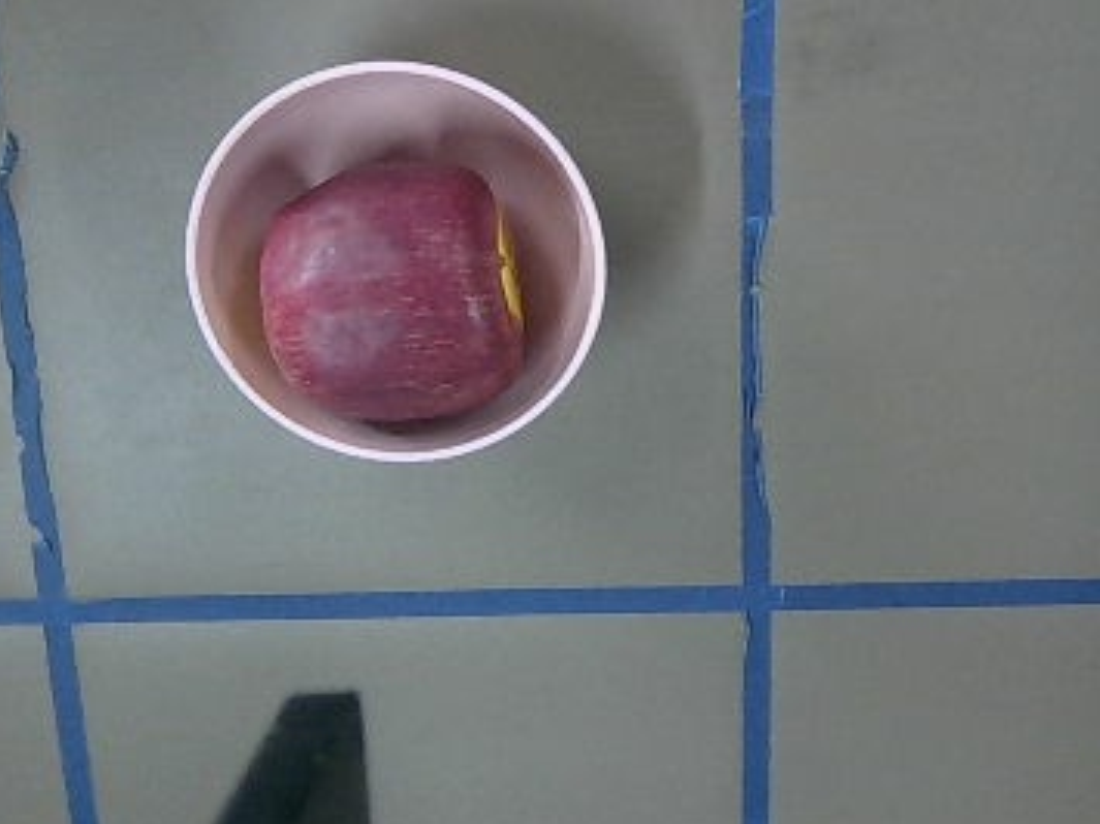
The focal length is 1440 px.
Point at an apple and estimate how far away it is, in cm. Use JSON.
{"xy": [388, 271], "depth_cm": 39.3}
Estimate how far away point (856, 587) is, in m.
0.493
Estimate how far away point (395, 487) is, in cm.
48.5
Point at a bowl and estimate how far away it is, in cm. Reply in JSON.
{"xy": [354, 116], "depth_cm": 44.6}
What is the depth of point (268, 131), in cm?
42.0
